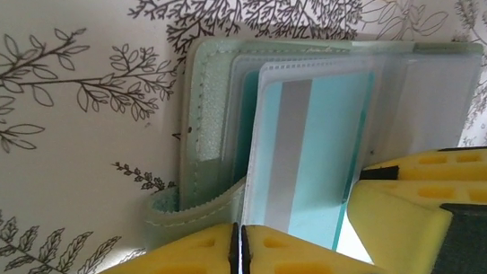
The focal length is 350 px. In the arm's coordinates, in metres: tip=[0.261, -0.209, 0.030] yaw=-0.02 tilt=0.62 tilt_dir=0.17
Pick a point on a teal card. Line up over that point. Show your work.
Teal card: pixel (321, 147)
Spot straight below the gripper: (208, 209)
Gap right in the image ≈ 0.040 m
Gap up in the image ≈ 0.013 m
Image right, in the arm's axes = (cos(yaw), sin(yaw)) = (cos(-0.02), sin(-0.02)) = (1.000, -0.020)
Image up, in the arm's axes = (-sin(yaw), cos(yaw)) = (0.020, 1.000)
Move = gap right × image right + gap up × image up = 0.040 × (1.000, -0.020) + 0.013 × (0.020, 1.000) = (0.040, 0.012) m
Goal = tip + move = (0.261, -0.209) + (0.040, 0.012) = (0.301, -0.197) m
Distance to move = √(0.040² + 0.012²) = 0.042 m
Lined up before moving (within 0.02 m)? 0.042 ≥ 0.02, so no
